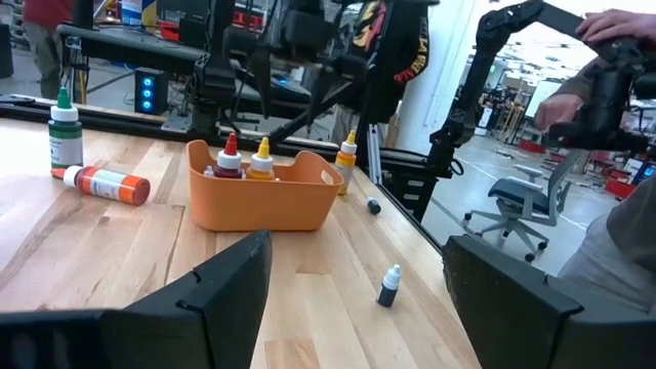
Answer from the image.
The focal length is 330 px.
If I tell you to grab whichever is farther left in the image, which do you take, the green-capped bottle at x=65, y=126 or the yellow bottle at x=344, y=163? the green-capped bottle
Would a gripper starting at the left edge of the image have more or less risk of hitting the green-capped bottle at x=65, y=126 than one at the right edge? more
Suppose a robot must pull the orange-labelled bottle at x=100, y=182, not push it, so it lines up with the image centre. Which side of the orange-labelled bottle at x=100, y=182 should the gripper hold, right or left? right
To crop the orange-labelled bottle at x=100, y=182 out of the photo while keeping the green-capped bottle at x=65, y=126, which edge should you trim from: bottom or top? bottom
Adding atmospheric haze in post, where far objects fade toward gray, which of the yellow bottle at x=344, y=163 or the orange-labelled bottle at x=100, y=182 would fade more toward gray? the yellow bottle
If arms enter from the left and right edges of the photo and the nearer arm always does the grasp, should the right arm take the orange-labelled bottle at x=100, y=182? no
